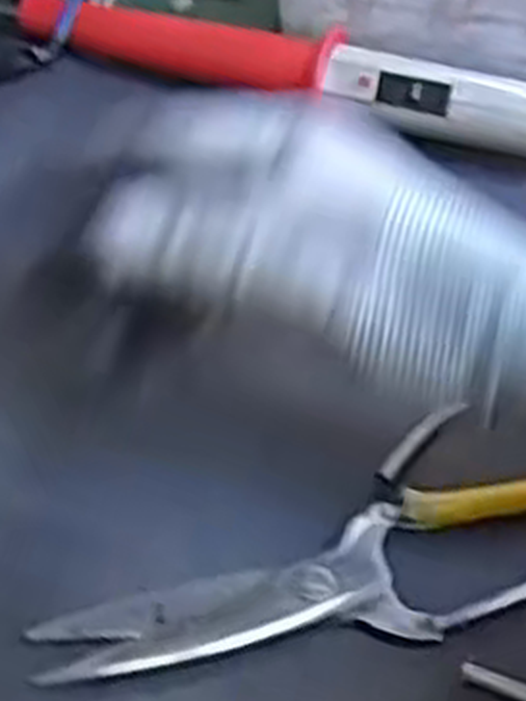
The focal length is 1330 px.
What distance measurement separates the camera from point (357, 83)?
53.2 cm

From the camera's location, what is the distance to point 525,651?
1.309 feet

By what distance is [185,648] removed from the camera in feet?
1.294

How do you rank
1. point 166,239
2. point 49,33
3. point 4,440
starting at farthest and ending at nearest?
point 49,33 > point 4,440 > point 166,239

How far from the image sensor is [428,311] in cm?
34.8

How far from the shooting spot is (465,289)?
35.0 centimetres

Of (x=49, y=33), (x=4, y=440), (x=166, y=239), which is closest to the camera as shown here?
(x=166, y=239)

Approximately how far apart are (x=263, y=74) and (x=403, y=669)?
0.899 ft

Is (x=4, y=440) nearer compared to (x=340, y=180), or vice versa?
(x=340, y=180)

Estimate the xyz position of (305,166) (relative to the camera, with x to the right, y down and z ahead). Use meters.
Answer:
(0.012, -0.051, 0.366)

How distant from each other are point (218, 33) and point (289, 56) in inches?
1.26

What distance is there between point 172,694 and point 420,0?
31.4cm

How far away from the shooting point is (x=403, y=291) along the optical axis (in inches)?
13.67

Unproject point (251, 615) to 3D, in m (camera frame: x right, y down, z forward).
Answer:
(-0.003, 0.077, 0.402)

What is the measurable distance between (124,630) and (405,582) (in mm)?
85

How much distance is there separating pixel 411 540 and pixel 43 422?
128mm

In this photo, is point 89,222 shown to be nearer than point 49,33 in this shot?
Yes

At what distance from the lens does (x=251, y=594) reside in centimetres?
40.9

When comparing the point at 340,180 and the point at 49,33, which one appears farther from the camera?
the point at 49,33

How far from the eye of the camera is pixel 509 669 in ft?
1.293

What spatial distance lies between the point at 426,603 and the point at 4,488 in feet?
0.457

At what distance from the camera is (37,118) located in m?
0.544

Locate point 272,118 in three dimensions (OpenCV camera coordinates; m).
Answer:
(0.003, -0.067, 0.379)
